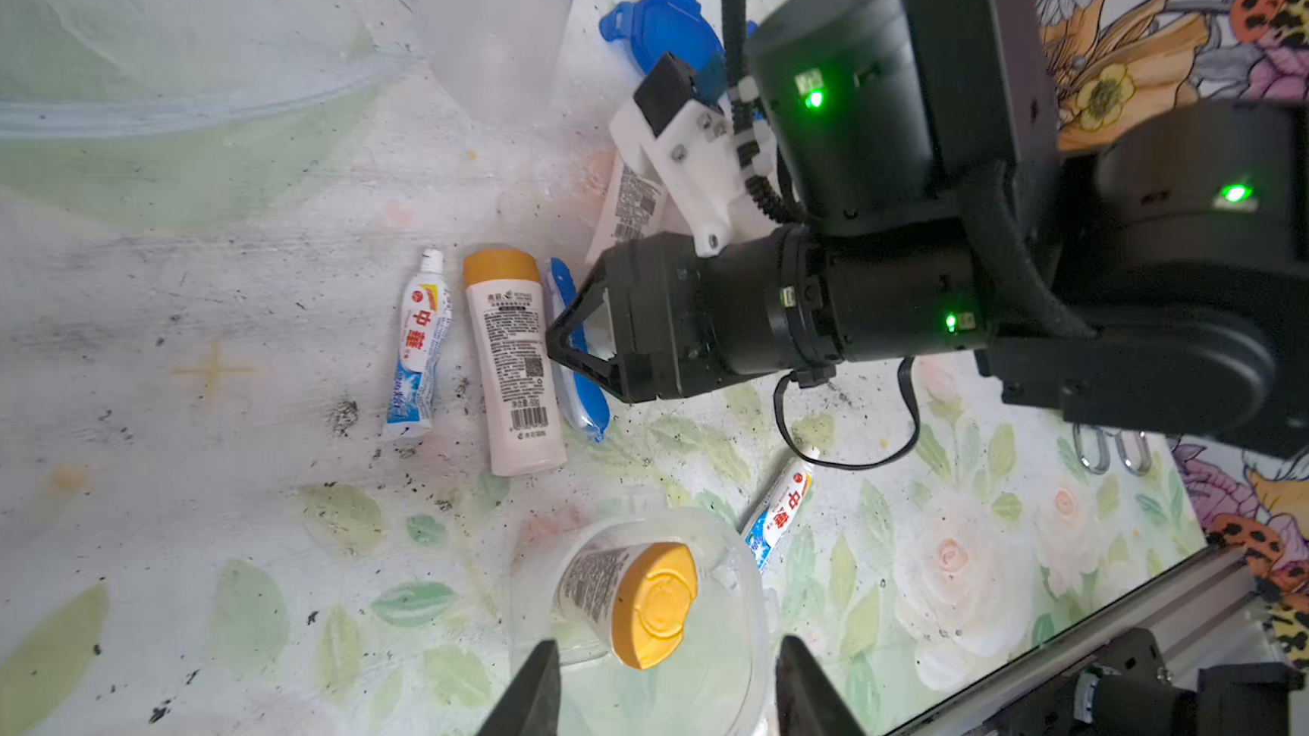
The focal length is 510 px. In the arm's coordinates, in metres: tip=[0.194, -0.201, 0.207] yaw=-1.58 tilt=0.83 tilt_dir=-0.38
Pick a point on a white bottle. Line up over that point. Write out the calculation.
White bottle: at (641, 604)
Going straight down, the gripper lands at: (539, 588)
Offset right in the picture ≈ 0.019 m
Offset up in the picture ≈ 0.003 m
Picture right, in the arm's axes = (cos(yaw), sin(yaw)) = (cos(-1.58), sin(-1.58)) = (-0.009, -1.000)
Picture up, in the arm's axes = (-sin(yaw), cos(yaw)) = (1.000, -0.009)
Move = offset right · picture right + offset up · picture up = 0.019 · (-0.009, -1.000) + 0.003 · (1.000, -0.009) = (0.003, -0.019) m
Goal = tip + move = (0.194, -0.201) + (0.003, -0.019) = (0.197, -0.220) m
Distance to move = √(0.003² + (-0.019)²) = 0.019 m
Lined up to begin with (within 0.02 m)? 0.019 < 0.02, so yes
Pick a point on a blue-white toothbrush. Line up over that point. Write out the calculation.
Blue-white toothbrush: at (588, 408)
Going straight down, the gripper lands at: (539, 588)
Offset right in the picture ≈ 0.019 m
Offset up in the picture ≈ 0.092 m
Picture right, in the arm's axes = (cos(yaw), sin(yaw)) = (cos(-1.58), sin(-1.58)) = (-0.009, -1.000)
Picture up, in the arm's axes = (-sin(yaw), cos(yaw)) = (1.000, -0.009)
Move = offset right · picture right + offset up · picture up = 0.019 · (-0.009, -1.000) + 0.092 · (1.000, -0.009) = (0.092, -0.020) m
Goal = tip + move = (0.194, -0.201) + (0.092, -0.020) = (0.286, -0.221) m
Distance to move = √(0.092² + (-0.020)²) = 0.094 m
Lined up to begin with (within 0.02 m)? 0.094 ≥ 0.02, so no
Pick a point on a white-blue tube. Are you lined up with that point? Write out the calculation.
White-blue tube: at (781, 512)
Going straight down, the gripper lands at: (539, 588)
Offset right in the picture ≈ 0.146 m
Offset up in the picture ≈ 0.039 m
Picture right, in the arm's axes = (cos(yaw), sin(yaw)) = (cos(-1.58), sin(-1.58)) = (-0.009, -1.000)
Picture up, in the arm's axes = (-sin(yaw), cos(yaw)) = (1.000, -0.009)
Move = offset right · picture right + offset up · picture up = 0.146 · (-0.009, -1.000) + 0.039 · (1.000, -0.009) = (0.038, -0.146) m
Goal = tip + move = (0.194, -0.201) + (0.038, -0.146) = (0.232, -0.347) m
Distance to move = √(0.038² + (-0.146)²) = 0.151 m
Lined up (within 0.02 m)? 0.151 ≥ 0.02, so no
